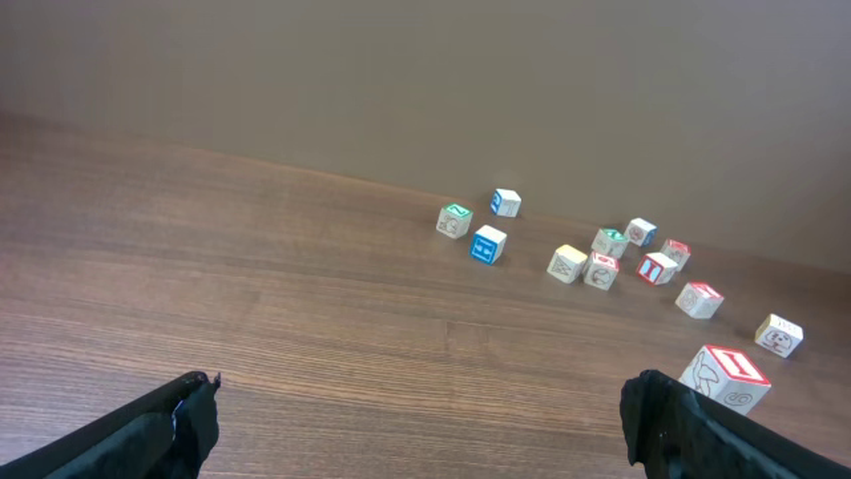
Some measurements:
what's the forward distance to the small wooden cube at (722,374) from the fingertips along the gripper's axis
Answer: About 13.9 cm, forward only.
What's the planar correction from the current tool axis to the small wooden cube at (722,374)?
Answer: Move the gripper 19.1 cm right and 12.6 cm down.
